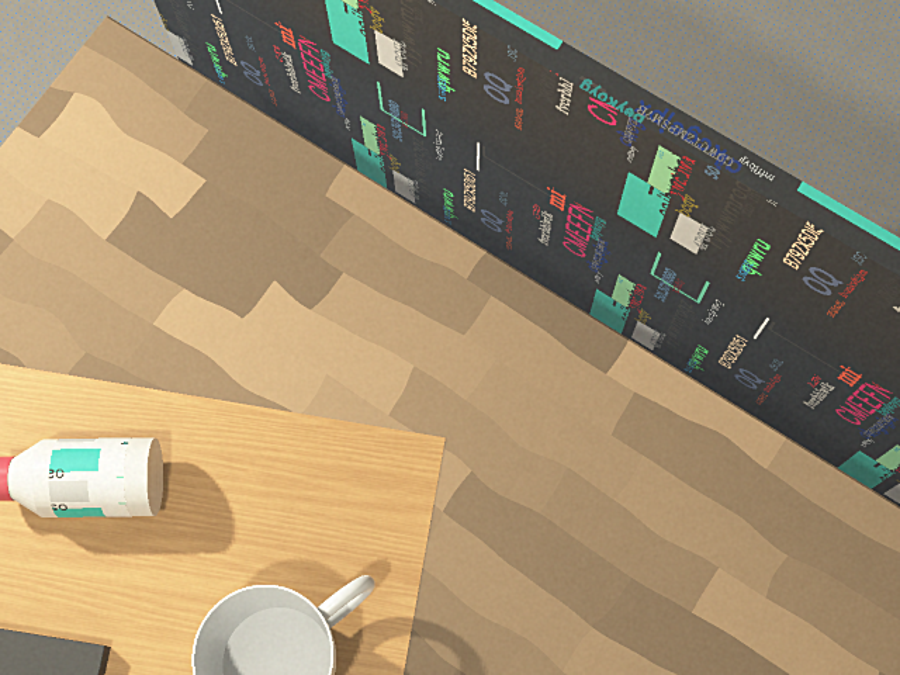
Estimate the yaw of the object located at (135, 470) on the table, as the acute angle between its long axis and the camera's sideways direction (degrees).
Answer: 1
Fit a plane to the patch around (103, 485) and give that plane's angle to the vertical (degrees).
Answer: 67
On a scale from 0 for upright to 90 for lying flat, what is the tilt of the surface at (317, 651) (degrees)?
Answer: 90
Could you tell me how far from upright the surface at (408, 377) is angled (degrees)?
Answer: 90
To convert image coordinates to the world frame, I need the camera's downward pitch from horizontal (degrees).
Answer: 74
